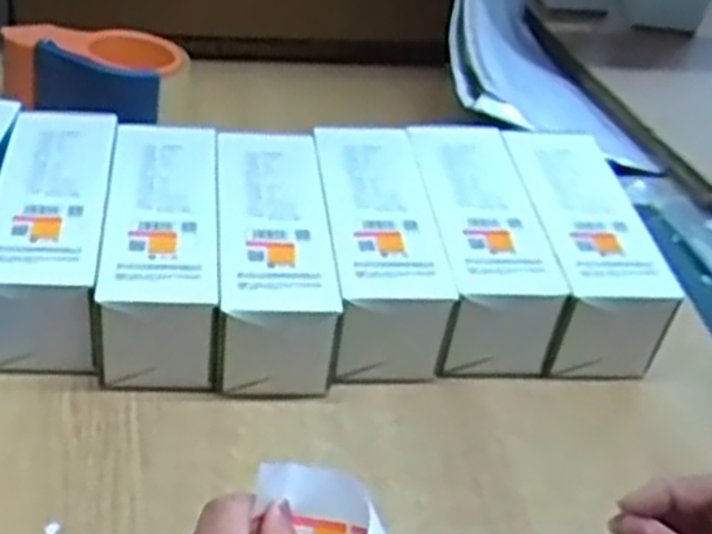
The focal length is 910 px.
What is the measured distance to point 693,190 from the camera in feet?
2.60

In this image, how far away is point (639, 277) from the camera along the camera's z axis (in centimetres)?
57.7

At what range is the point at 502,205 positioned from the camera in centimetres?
61.3

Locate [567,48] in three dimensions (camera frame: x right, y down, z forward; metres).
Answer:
(0.220, -0.229, 0.984)

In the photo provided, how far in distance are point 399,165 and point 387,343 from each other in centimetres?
13.5

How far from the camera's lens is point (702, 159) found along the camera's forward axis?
100.3 cm

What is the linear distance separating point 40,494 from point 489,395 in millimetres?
275

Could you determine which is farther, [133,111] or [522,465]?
[133,111]

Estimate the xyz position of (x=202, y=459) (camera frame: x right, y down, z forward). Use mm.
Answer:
(-87, 109, 510)

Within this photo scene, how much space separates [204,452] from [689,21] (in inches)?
34.61

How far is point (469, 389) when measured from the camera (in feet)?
1.91

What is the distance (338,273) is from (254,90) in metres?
0.35

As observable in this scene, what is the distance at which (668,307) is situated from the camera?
1.857 ft

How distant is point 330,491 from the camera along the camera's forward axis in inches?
17.20

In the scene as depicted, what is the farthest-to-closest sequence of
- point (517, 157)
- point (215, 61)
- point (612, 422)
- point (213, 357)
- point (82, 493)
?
point (215, 61) → point (517, 157) → point (612, 422) → point (213, 357) → point (82, 493)

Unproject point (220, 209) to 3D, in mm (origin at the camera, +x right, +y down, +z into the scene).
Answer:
(-85, -36, 565)

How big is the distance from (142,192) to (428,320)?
194 mm

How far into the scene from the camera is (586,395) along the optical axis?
59.8cm

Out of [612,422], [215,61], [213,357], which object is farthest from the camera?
[215,61]

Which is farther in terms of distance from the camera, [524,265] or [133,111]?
[133,111]

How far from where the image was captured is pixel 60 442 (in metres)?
0.50

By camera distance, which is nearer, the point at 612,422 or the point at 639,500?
the point at 639,500

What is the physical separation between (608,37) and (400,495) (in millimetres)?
651
